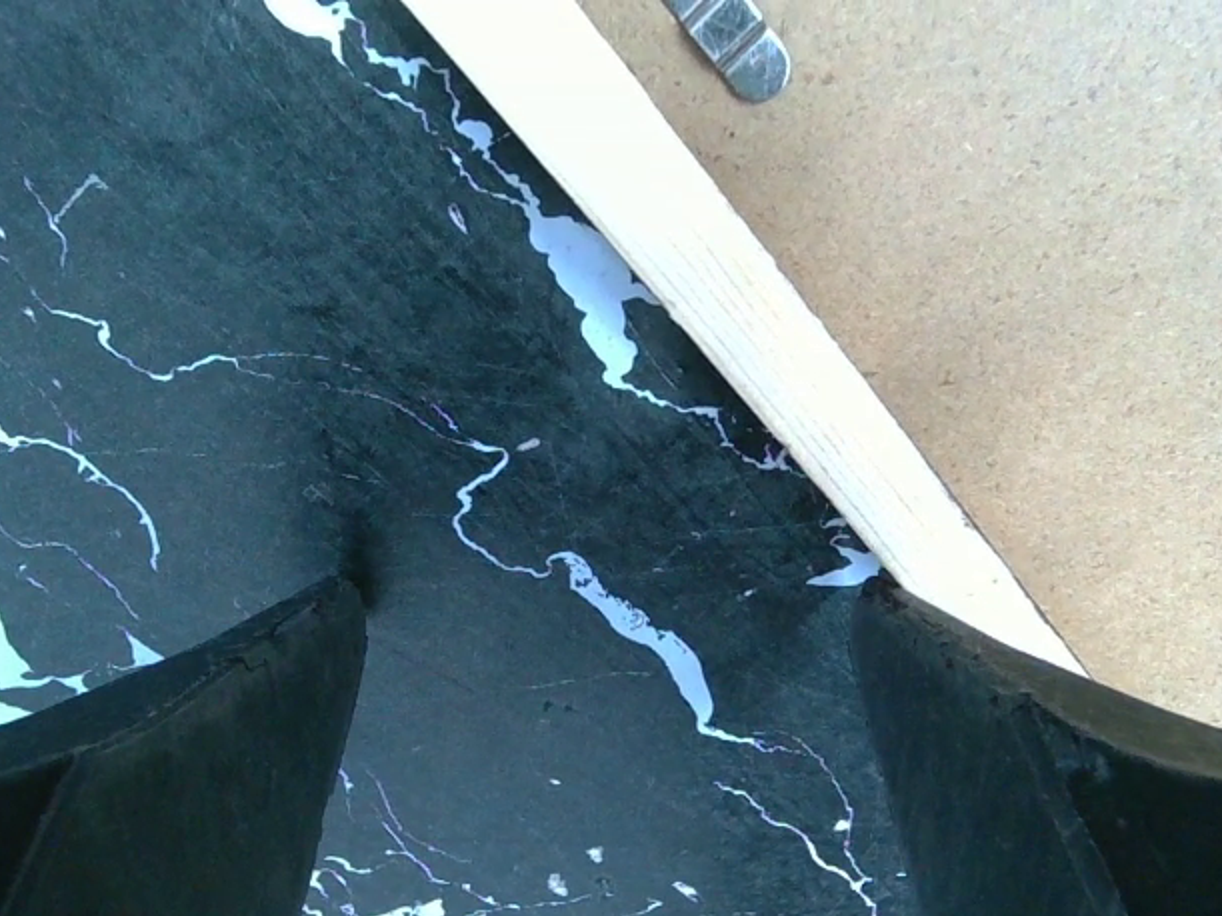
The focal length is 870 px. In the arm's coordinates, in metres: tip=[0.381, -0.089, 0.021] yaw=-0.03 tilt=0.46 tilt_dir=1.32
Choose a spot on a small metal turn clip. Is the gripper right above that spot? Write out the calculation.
Small metal turn clip: pixel (749, 45)
Spot straight below the gripper: (602, 578)
Gap right in the picture ≈ 0.019 m
Gap up in the picture ≈ 0.084 m
Picture right, in the arm's axes = (cos(yaw), sin(yaw)) = (cos(-0.03), sin(-0.03)) = (1.000, -0.030)
Picture up, in the arm's axes = (-sin(yaw), cos(yaw)) = (0.030, 1.000)
Move = gap right × picture right + gap up × picture up = 0.019 × (1.000, -0.030) + 0.084 × (0.030, 1.000) = (0.022, 0.083) m
Target = tip + move = (0.381, -0.089) + (0.022, 0.083) = (0.403, -0.006) m
Distance to move = √(0.022² + 0.083²) = 0.086 m
Lined up (within 0.02 m)? 0.086 ≥ 0.02, so no
